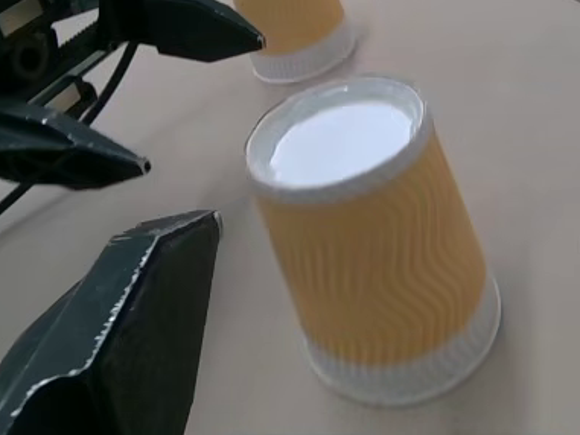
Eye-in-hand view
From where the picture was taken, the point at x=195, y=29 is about 23 cm away.
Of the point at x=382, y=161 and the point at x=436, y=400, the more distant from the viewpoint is the point at x=436, y=400.
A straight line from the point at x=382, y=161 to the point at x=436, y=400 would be 8 cm long.
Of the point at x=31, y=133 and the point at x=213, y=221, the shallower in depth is the point at x=213, y=221.
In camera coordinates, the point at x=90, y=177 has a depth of 18 cm.
